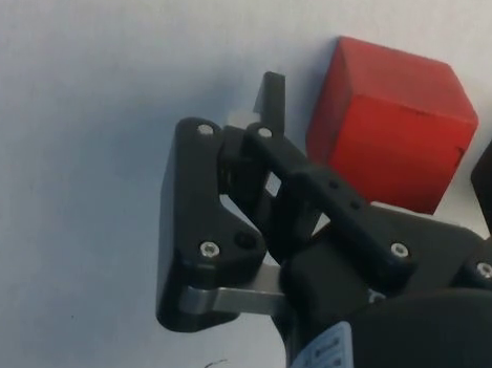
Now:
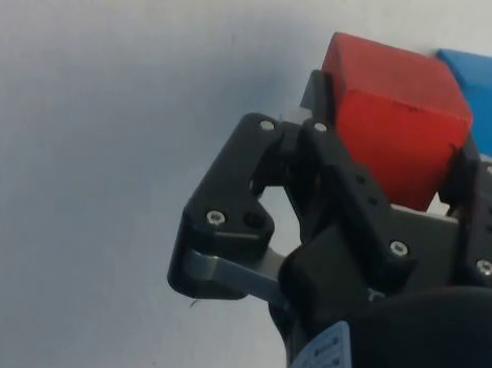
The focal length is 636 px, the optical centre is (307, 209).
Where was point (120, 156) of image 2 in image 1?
[127, 206]
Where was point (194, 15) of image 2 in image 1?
[230, 43]
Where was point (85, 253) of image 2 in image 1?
[82, 310]
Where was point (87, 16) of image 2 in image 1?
[91, 39]
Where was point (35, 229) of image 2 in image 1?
[21, 283]
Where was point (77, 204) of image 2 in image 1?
[73, 258]
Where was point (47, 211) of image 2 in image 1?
[37, 264]
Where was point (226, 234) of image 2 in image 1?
moved
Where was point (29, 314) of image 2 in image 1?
out of view
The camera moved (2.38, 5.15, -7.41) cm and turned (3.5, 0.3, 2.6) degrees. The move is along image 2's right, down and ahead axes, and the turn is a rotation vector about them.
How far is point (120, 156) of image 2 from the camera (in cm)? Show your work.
Same point in image 1: (127, 206)
Lens distortion: small
Without the rotation = (127, 206) rotated by (-3.5, -0.3, -2.6) degrees = (124, 253)
Disparity in y = 253 - 156 = 97 px
Pixels from centre = 253 - 209 = 44 px
Depth = (focal length · move down - pixels from centre · move ahead) / disparity = (636 · 5.15 - 44 · (-7.41)) / 97 = (3275.4 - (-326.04)) / 97 = 3601.44 / 97 = 37.1 cm
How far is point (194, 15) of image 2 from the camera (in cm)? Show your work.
Same point in image 1: (230, 43)
Lens distortion: small
Without the rotation = (230, 43) rotated by (-3.5, -0.3, -2.6) degrees = (221, 87)
Disparity in y = 87 - 15 = 72 px
Pixels from centre = 87 - 209 = -122 px
Depth = (focal length · move down - pixels from centre · move ahead) / disparity = (636 · 5.15 - (-122) · (-7.41)) / 72 = (3275.4 - 904.02) / 72 = 2371.38 / 72 = 32.9 cm
